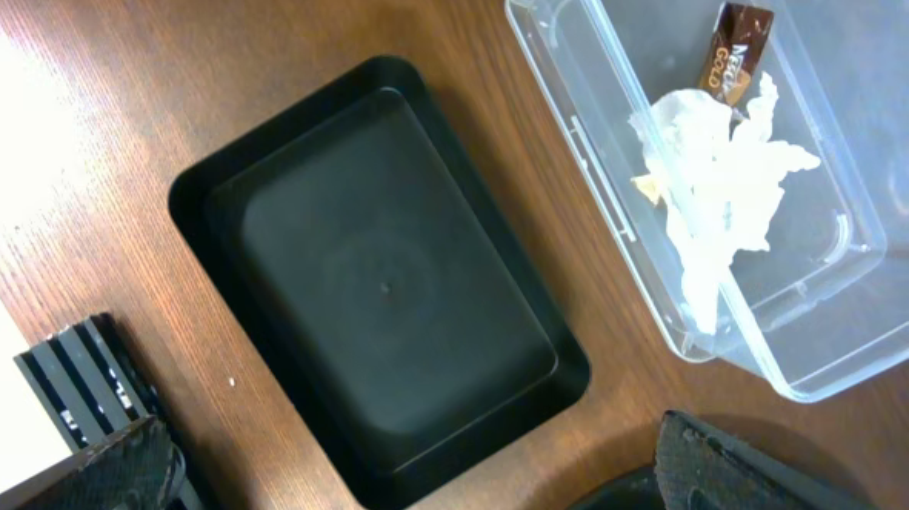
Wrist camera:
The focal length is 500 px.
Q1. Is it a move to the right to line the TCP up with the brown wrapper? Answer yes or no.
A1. Yes.

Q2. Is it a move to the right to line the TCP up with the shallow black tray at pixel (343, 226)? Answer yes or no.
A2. No.

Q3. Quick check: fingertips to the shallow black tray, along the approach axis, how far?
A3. Approximately 26.8 cm.

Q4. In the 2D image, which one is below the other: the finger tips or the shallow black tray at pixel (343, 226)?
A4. The finger tips.

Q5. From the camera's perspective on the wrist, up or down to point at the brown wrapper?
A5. Up.

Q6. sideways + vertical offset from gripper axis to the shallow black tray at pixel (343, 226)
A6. Left 5.4 cm; down 6.2 cm.

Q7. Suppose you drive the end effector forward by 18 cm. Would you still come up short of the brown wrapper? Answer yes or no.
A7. Yes.

